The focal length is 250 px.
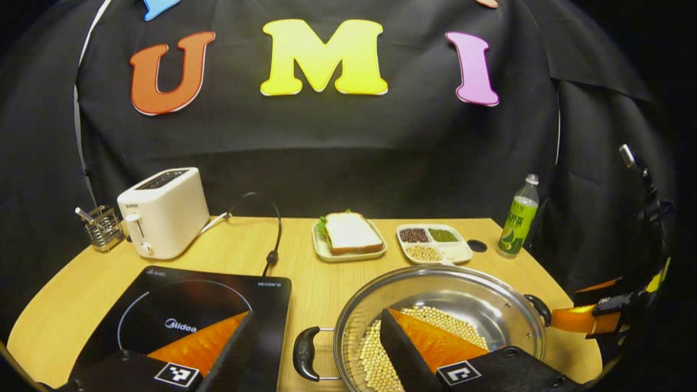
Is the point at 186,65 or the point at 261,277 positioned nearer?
the point at 261,277

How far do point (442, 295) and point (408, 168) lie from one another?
46.4 centimetres

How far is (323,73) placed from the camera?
599 mm

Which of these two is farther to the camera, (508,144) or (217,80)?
(508,144)

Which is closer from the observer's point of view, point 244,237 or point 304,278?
point 304,278

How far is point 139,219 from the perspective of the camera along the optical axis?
1.144 feet

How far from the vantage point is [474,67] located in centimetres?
60.3

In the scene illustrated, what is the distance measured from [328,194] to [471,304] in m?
0.507

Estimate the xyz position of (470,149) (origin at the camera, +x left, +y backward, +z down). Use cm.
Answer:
(-38.9, -69.8, -17.0)

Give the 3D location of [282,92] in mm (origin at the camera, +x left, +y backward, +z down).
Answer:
(172, -599, -326)

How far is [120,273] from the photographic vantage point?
0.327 m

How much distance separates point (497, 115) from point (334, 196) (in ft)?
2.046

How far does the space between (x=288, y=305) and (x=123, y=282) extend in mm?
377

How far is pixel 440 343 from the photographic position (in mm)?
99

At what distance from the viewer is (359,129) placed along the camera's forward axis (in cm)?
65.6

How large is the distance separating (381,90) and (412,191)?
34.9cm

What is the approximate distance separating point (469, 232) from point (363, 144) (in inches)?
15.59

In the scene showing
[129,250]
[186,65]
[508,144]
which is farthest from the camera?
[508,144]

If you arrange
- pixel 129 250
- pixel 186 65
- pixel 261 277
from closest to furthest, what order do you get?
pixel 261 277 → pixel 129 250 → pixel 186 65

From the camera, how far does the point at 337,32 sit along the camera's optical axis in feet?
1.840

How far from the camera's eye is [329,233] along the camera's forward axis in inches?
19.77

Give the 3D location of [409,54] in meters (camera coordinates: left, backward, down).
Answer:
(-0.192, -0.600, -0.477)

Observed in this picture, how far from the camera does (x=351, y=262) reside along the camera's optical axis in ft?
1.529
